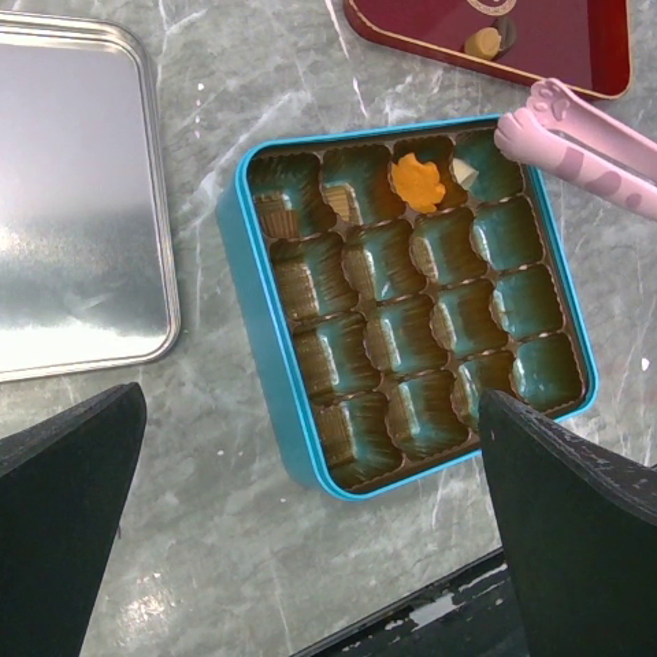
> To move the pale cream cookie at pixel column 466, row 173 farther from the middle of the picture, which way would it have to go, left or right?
right
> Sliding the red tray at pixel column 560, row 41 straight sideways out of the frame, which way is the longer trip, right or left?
left
